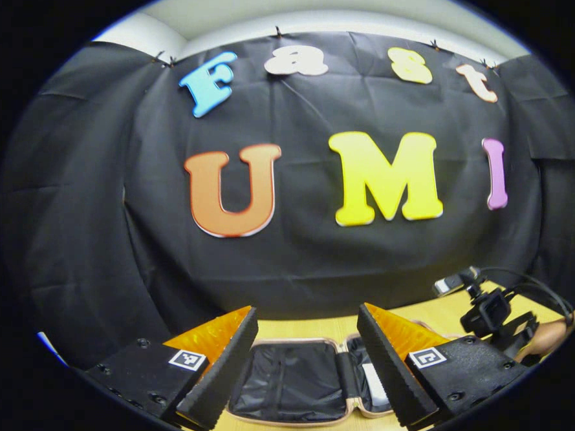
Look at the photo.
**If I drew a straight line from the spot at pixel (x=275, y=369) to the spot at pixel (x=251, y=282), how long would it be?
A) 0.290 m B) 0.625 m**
A

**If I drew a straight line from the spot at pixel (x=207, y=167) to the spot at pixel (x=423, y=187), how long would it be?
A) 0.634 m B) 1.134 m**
A

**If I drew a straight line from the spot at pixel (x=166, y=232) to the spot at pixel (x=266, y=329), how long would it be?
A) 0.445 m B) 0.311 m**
A

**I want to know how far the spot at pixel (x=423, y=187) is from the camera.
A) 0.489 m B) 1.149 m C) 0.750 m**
A

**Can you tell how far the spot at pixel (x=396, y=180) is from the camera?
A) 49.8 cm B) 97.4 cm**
A

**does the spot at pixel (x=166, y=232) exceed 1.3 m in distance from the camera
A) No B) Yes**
A

